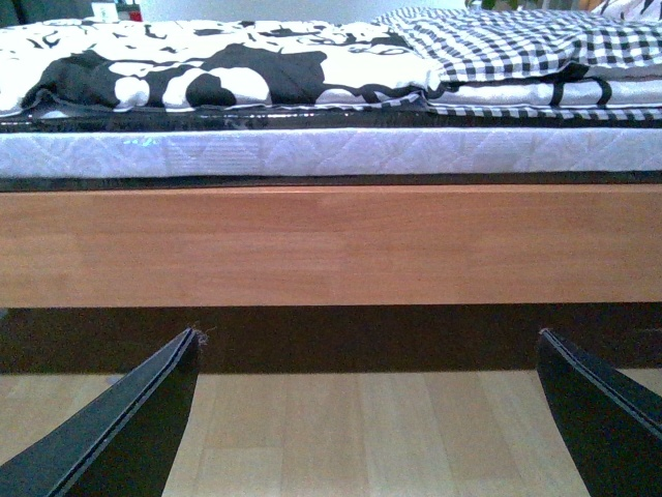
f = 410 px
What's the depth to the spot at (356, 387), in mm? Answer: It's 763 mm away.
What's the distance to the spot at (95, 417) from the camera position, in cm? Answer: Roughly 7 cm.
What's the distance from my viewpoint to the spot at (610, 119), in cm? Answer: Somewhere near 49 cm.
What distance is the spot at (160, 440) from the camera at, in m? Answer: The spot at (160, 440) sits about 0.08 m away.
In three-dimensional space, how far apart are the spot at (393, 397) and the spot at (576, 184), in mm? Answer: About 464 mm, straight-line.
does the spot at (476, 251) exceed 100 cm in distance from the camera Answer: Nope
